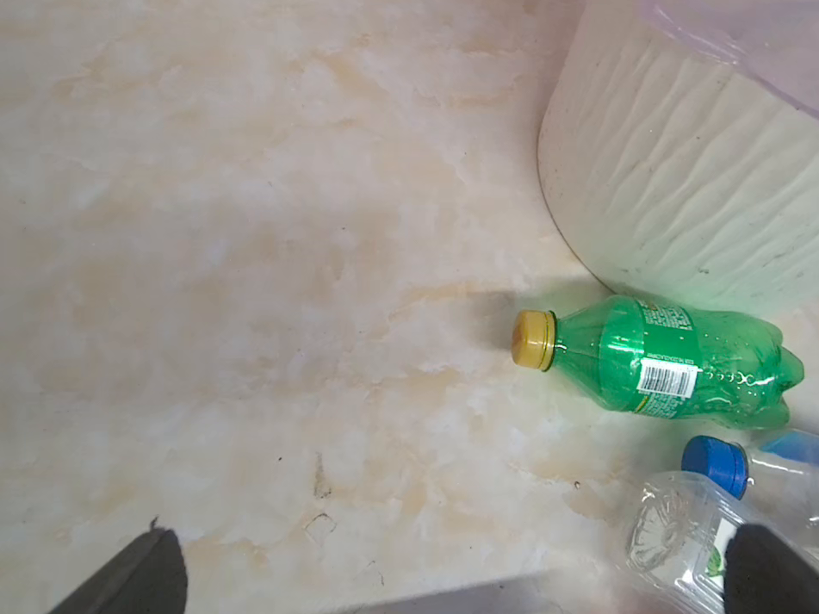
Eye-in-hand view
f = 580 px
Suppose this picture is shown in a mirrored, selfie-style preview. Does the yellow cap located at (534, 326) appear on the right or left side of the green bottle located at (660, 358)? Right.
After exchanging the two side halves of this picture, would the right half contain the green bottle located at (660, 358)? No.
